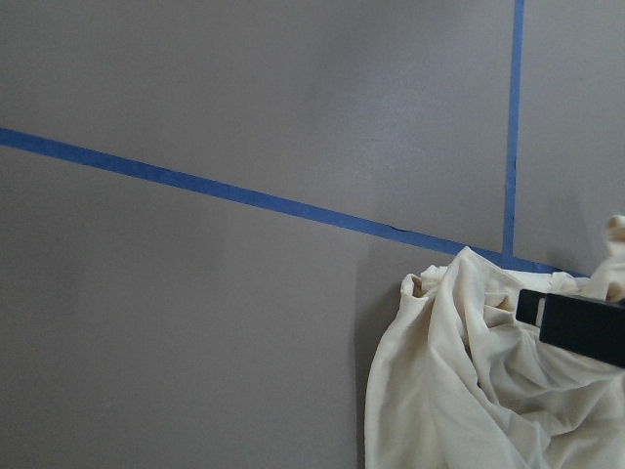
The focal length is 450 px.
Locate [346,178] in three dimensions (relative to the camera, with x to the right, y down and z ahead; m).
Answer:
(0.023, -0.042, 0.321)

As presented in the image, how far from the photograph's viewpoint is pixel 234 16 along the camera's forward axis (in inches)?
12.35

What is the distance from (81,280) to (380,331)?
0.621 ft

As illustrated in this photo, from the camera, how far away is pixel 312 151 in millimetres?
316

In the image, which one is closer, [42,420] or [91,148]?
[42,420]

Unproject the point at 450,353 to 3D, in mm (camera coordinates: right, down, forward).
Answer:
(85, 72, 280)

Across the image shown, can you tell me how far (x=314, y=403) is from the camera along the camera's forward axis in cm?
28.9

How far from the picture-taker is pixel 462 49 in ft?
1.228

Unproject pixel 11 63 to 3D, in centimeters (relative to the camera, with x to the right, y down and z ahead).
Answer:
(-17.6, -10.1, 26.3)

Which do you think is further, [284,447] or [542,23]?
[542,23]

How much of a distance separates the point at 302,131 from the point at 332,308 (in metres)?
0.123

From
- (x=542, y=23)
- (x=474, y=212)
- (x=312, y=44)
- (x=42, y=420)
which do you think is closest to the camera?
(x=42, y=420)

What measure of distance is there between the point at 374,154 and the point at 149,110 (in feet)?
0.510

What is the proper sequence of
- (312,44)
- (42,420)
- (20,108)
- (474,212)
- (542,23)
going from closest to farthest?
(42,420)
(20,108)
(312,44)
(474,212)
(542,23)

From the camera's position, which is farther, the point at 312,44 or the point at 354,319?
the point at 312,44

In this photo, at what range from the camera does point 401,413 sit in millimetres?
304

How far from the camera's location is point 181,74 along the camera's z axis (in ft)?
0.968

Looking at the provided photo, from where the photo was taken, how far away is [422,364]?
30.1 centimetres

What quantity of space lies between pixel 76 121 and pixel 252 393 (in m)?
0.194

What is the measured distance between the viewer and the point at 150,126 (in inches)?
11.16

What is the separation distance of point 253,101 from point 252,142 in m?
0.029

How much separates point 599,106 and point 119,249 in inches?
16.71

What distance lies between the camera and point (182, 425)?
0.861 feet
